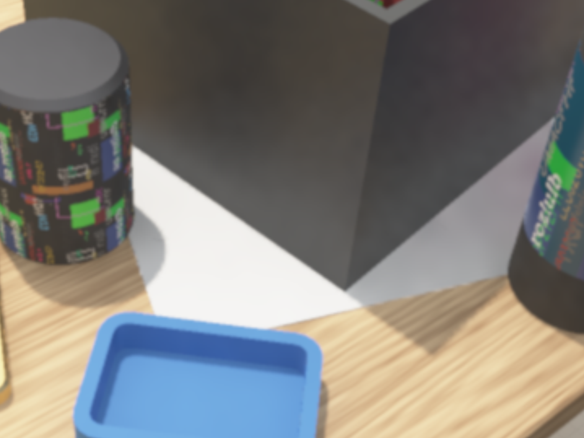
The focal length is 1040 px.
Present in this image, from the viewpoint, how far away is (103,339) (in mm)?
497

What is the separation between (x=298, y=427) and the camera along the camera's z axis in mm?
492

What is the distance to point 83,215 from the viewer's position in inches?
20.90

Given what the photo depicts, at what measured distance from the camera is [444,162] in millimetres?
573

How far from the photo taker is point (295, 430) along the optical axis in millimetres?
491

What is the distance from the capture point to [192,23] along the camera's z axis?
1.745 ft

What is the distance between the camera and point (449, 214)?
1.999 ft

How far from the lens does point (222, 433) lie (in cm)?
48.6

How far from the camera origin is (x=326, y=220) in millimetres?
538
